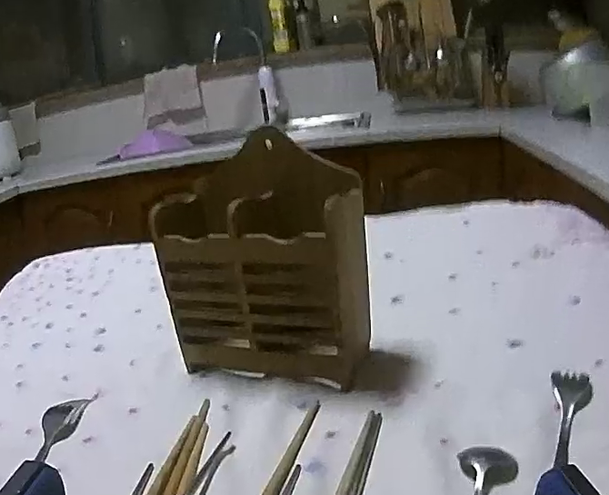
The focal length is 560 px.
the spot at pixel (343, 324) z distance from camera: 38.3 centimeters
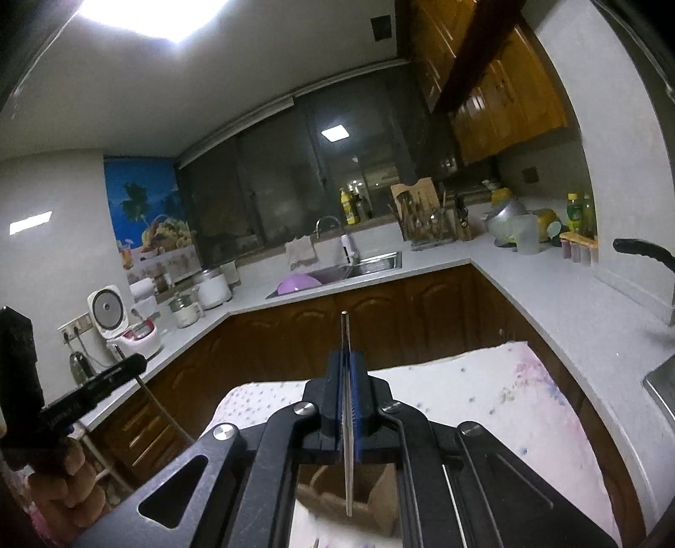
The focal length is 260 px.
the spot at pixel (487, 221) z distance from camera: 112.2 centimeters
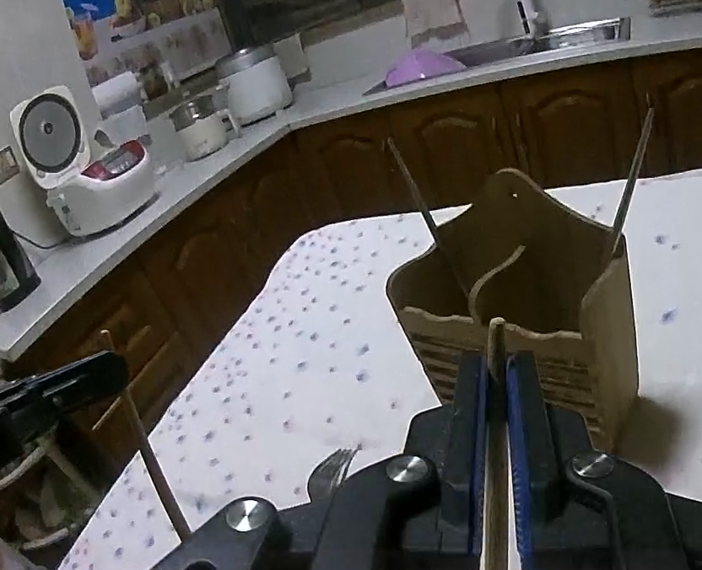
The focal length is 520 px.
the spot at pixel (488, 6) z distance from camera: 160.1 centimeters
